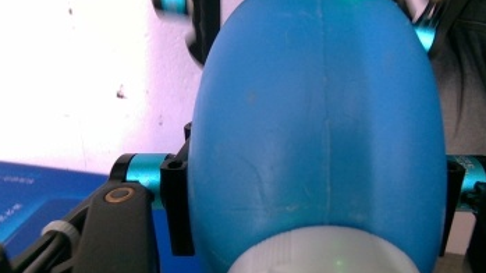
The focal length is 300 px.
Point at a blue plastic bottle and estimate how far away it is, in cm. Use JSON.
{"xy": [318, 152], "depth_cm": 6.3}
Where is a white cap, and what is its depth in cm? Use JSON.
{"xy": [318, 262], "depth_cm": 5.3}
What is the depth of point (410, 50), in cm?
7.2
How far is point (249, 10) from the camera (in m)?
0.078
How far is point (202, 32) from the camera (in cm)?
13.0
